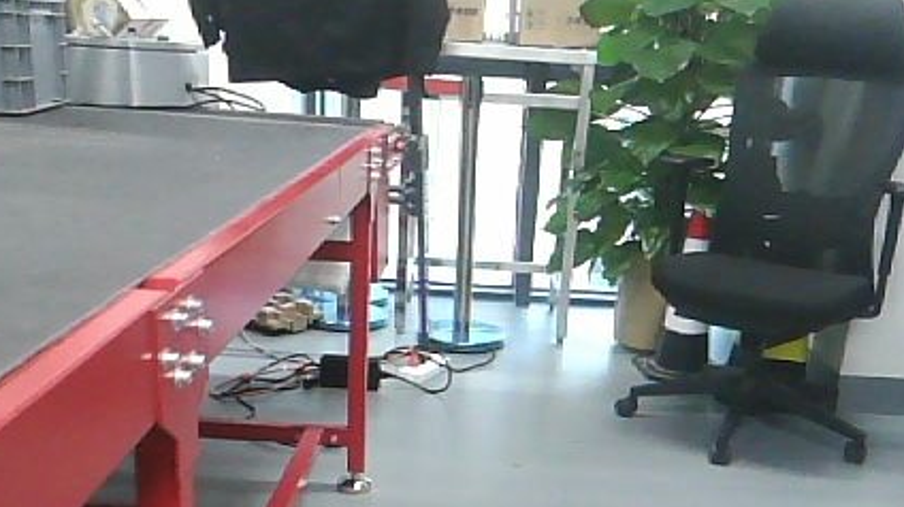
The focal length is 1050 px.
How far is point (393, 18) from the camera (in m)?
2.45
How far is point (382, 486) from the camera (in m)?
2.46
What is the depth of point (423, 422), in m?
2.88
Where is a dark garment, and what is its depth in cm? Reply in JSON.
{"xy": [320, 11], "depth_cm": 244.3}
